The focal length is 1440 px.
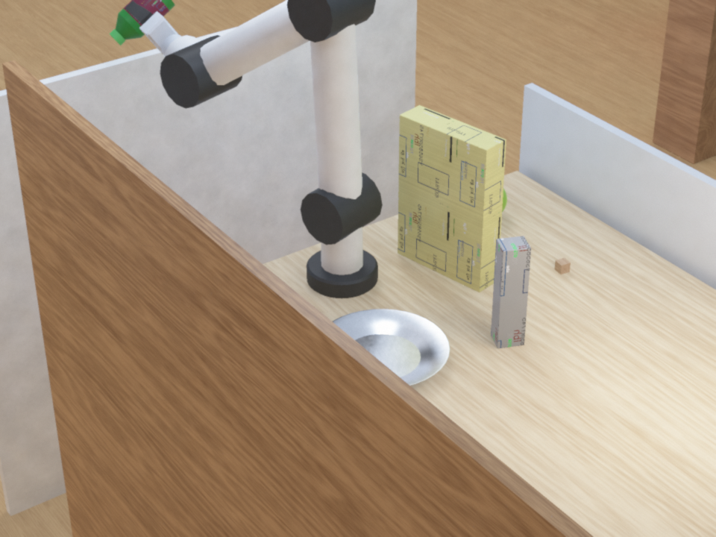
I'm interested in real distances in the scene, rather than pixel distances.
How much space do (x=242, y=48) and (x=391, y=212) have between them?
977 millimetres

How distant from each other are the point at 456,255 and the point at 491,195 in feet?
0.486

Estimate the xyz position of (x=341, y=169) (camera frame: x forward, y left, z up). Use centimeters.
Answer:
(243.0, 2.7, 16.7)

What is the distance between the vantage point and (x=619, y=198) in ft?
8.925

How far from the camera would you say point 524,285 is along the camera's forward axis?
235.2cm

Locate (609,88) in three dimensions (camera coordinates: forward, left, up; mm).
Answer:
(4770, -835, 598)

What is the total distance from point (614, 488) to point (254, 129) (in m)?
1.192

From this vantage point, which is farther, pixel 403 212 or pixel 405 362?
pixel 403 212

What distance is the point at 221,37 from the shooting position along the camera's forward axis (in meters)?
2.424

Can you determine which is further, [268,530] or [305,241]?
[305,241]

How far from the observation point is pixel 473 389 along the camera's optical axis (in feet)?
7.601

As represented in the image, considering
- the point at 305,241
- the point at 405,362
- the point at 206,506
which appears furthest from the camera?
the point at 305,241

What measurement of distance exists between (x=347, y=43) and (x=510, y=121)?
230.8cm

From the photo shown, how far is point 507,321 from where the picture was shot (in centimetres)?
238.3

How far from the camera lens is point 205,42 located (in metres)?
2.476

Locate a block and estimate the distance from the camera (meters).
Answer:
(562, 265), 2.594 meters

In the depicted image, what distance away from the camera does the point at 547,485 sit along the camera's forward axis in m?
2.122

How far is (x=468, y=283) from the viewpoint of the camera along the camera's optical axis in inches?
100.96
